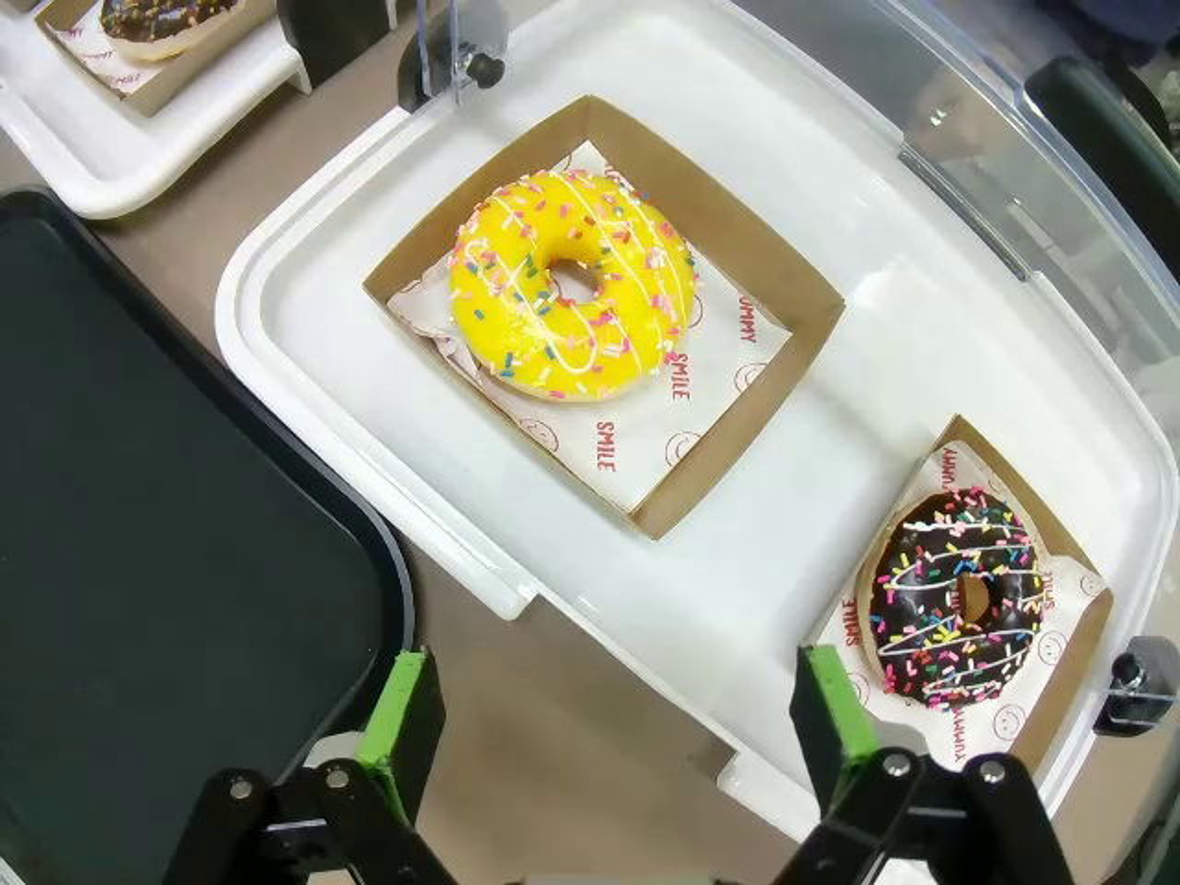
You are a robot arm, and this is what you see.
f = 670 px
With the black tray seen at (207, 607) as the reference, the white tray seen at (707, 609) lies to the right in the picture.
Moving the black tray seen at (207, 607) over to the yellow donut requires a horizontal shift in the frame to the right.
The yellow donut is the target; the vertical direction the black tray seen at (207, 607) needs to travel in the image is up.
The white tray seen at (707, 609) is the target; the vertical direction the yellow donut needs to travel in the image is down.
